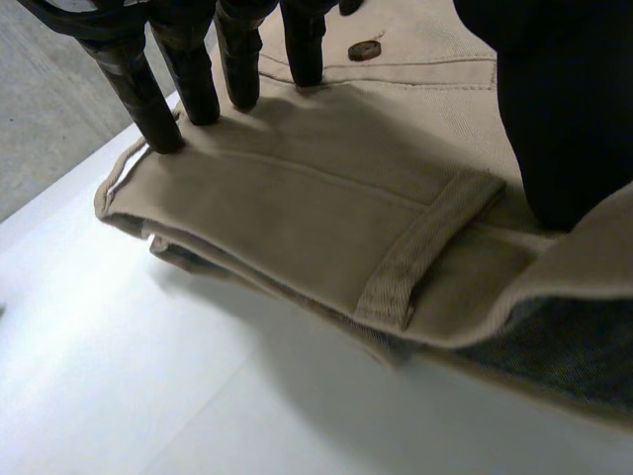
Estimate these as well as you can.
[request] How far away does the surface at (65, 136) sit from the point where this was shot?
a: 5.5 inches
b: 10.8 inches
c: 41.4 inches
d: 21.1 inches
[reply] d: 21.1 inches
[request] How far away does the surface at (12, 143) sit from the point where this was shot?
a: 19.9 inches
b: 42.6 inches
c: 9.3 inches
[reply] a: 19.9 inches
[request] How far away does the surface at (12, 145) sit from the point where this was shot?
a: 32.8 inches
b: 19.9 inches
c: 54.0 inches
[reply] b: 19.9 inches
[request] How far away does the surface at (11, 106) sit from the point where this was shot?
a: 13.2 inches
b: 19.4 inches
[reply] b: 19.4 inches
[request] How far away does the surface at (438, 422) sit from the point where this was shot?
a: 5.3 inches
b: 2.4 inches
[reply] a: 5.3 inches
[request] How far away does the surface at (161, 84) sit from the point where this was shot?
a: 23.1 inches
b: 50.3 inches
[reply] a: 23.1 inches
